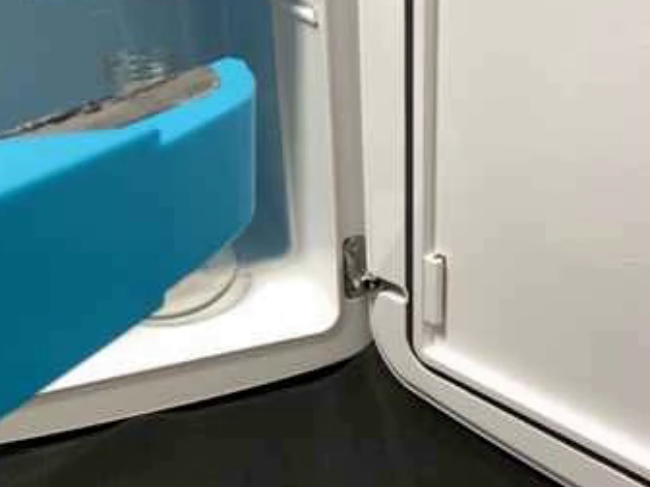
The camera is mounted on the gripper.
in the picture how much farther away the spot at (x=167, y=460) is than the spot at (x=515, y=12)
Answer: The spot at (x=167, y=460) sits 8.8 cm further back.
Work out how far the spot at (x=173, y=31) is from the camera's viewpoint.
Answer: About 54.1 cm from the camera.
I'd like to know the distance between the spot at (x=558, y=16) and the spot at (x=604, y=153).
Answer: roughly 5.1 cm
